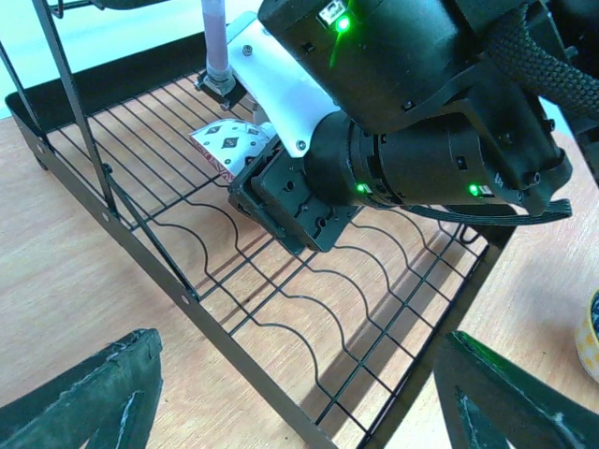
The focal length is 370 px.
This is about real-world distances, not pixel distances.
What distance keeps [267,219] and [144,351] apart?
145 mm

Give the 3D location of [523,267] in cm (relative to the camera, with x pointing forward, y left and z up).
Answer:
(40.8, -25.5, -5.2)

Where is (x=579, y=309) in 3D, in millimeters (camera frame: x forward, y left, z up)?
(389, -304, -94)

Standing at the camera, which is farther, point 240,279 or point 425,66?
point 240,279

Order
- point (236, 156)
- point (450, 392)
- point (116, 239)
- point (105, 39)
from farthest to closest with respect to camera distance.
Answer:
point (105, 39) > point (116, 239) > point (236, 156) > point (450, 392)

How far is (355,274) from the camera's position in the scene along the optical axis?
0.360 meters

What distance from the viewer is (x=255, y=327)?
31.1cm

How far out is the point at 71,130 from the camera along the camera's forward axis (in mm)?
389

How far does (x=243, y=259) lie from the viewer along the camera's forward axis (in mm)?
345

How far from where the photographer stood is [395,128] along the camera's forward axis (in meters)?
0.133

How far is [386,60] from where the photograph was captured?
0.372 feet

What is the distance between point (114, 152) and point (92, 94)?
66 mm

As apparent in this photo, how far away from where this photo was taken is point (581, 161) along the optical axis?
1.806 ft

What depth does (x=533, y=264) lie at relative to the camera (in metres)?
0.414

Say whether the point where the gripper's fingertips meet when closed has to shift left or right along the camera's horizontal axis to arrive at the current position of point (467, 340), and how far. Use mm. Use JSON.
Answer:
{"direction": "right", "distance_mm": 38}

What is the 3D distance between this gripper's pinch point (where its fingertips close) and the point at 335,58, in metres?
0.089

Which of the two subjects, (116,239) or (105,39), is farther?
(105,39)

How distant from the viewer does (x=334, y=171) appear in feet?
0.636

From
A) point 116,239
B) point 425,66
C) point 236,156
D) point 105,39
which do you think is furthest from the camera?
point 105,39

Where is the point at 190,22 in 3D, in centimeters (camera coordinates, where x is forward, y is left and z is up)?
(48.7, 14.2, 26.6)

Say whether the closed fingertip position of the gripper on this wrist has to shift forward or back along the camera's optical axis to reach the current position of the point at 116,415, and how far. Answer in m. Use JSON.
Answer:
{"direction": "back", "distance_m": 0.017}

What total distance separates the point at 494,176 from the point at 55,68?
468mm

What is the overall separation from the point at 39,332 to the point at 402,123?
0.301 metres

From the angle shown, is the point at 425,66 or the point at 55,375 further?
the point at 55,375

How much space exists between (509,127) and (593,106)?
0.099 ft

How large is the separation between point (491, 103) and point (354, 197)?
0.085 metres

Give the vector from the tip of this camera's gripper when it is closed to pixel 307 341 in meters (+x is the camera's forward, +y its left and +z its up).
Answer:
(0.218, -0.009, -0.069)
